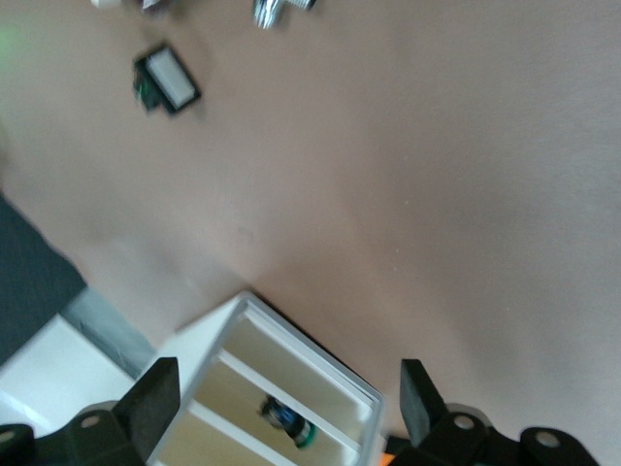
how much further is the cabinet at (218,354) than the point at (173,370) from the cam approximately 0.311 m
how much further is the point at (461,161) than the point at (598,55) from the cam approximately 0.071 m
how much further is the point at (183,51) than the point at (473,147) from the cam approximately 0.043 m
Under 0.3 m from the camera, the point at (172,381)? yes
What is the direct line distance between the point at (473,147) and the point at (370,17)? approximately 0.110 m
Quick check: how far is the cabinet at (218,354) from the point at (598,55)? approximately 0.440 m
